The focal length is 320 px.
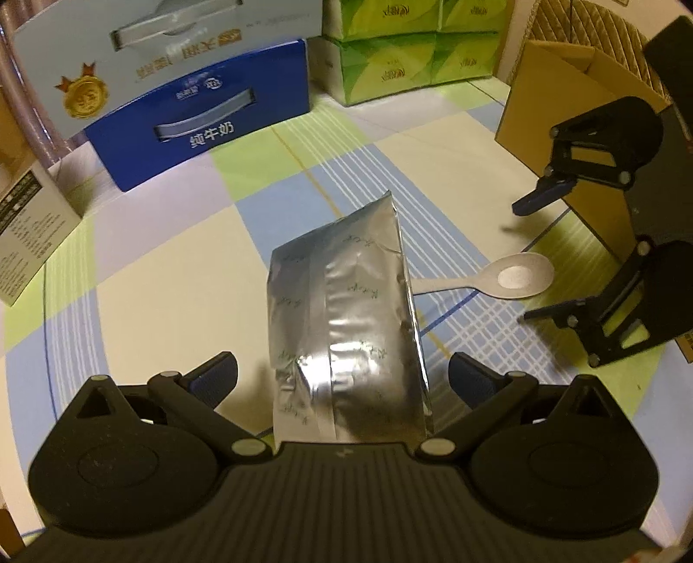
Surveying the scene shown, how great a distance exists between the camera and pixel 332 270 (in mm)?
169

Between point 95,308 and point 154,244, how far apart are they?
75 millimetres

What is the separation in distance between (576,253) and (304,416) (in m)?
0.262

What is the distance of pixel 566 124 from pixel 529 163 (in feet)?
0.465

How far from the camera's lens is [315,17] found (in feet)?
0.763

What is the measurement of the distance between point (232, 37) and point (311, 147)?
13.3cm

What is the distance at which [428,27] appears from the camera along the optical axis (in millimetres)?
278

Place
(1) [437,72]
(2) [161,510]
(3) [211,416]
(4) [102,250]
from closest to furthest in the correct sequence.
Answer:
(2) [161,510]
(3) [211,416]
(4) [102,250]
(1) [437,72]

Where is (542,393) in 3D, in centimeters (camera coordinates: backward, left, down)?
(-8.0, -6.0, 3.5)

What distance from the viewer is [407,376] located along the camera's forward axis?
0.145m

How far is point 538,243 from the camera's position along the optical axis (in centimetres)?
24.1

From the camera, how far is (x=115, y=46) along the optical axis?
15.5cm

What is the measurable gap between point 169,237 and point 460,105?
0.355 meters

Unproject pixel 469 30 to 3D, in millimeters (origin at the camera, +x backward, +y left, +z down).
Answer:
(-299, -159, -313)

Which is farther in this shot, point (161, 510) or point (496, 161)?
point (496, 161)

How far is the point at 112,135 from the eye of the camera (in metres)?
0.215

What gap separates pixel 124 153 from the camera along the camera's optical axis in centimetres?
23.7

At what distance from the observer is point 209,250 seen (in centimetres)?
23.4

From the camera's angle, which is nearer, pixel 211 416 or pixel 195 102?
pixel 211 416

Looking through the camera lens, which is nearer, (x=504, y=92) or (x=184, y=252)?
(x=184, y=252)

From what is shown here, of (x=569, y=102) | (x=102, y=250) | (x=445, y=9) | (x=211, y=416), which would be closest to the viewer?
(x=211, y=416)

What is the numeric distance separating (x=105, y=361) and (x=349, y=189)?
24.0 centimetres

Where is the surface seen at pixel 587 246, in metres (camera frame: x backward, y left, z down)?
(-0.241, -0.230, -0.028)
